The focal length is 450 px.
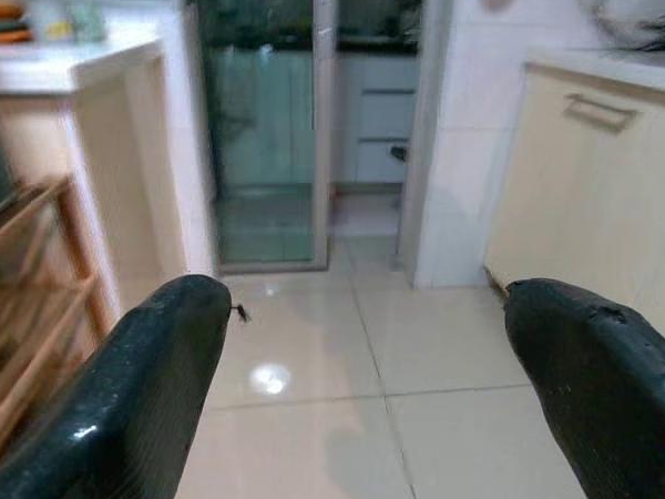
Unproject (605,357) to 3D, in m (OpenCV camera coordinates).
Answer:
(0.042, 0.017, 0.070)

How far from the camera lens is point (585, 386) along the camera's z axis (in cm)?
7.5

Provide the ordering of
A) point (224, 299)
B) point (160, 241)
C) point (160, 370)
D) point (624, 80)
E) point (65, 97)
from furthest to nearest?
point (160, 241) > point (624, 80) > point (65, 97) > point (224, 299) > point (160, 370)

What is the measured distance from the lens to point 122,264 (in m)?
0.843

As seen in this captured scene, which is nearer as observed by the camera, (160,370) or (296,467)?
(160,370)

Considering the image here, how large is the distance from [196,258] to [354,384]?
597 mm

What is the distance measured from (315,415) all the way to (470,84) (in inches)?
36.87

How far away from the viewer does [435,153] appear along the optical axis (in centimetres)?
128.7

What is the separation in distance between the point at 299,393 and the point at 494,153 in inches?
33.79

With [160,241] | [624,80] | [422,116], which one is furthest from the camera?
[422,116]

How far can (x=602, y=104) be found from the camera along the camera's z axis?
94.5 centimetres

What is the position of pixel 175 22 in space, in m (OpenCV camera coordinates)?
(-0.369, -0.532, 1.049)

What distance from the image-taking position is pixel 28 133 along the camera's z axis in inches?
25.92

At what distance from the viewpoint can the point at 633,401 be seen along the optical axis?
0.065 m

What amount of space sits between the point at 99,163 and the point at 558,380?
0.814 m

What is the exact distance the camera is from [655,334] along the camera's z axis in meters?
0.070

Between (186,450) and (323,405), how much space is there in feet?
3.351

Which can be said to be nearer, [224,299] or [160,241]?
[224,299]

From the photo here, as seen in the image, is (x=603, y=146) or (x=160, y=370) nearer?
(x=160, y=370)

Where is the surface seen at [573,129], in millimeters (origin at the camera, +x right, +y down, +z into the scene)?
(556, -278, 1032)

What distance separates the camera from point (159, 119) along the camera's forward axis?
1.081 m

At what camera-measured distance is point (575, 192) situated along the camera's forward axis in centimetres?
103.6

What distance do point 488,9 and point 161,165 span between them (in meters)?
0.904
